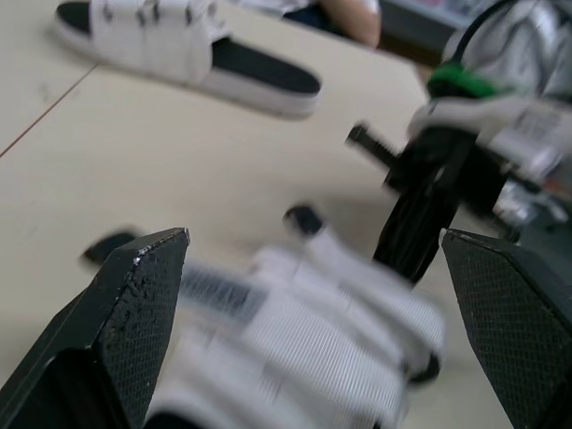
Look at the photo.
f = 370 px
- How much farther into the scene does the surface at (513, 117) lie than the surface at (279, 331) in centimeters?
- Depth difference is 5.4 cm.
- camera to the surface at (488, 214) distance pls
[centimeters]
- The camera is 21.0 cm from the surface at (488, 214).
- distance camera the surface at (535, 368)
[centimeters]
- 6.5 cm.
- How far back is the surface at (417, 241) relative to the surface at (379, 415), as seen by the camera in centimeters?
- About 8.9 cm.
- Guess how far the surface at (45, 342) is from the lens. [centimeters]
- Depth: 5.7 cm.
